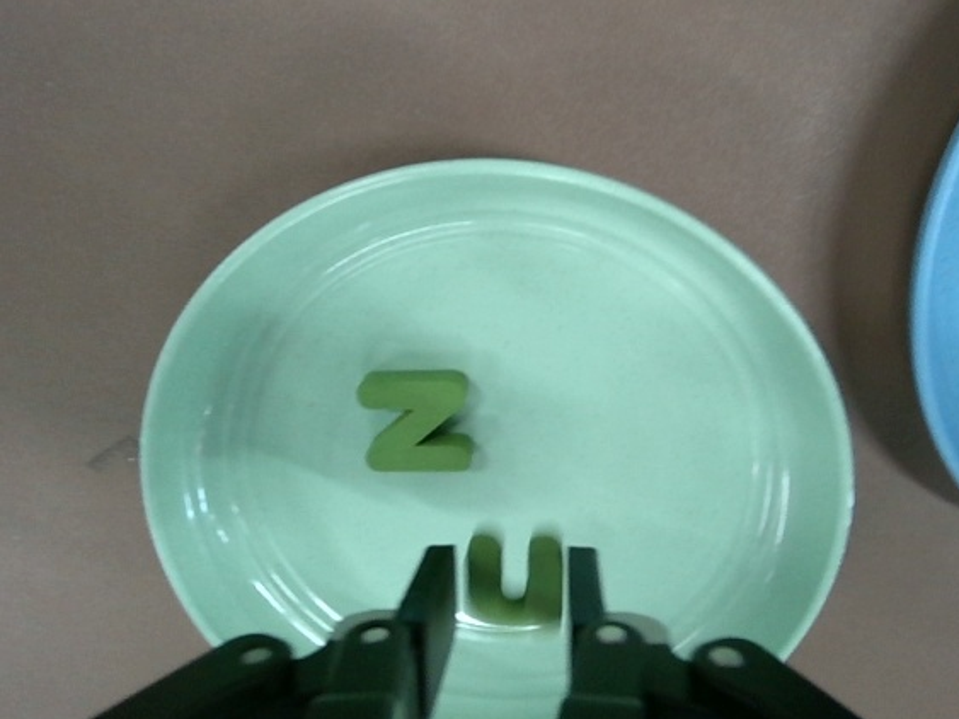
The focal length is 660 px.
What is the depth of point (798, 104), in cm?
17.1
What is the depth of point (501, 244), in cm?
17.8
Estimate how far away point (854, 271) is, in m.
0.186
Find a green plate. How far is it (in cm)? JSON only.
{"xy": [653, 416], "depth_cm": 19.6}
